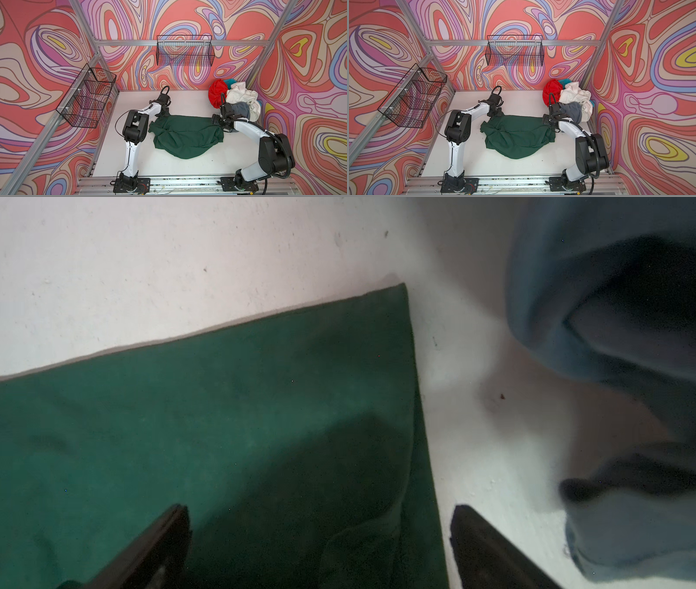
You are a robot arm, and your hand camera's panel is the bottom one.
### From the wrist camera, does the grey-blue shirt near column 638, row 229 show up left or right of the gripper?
right

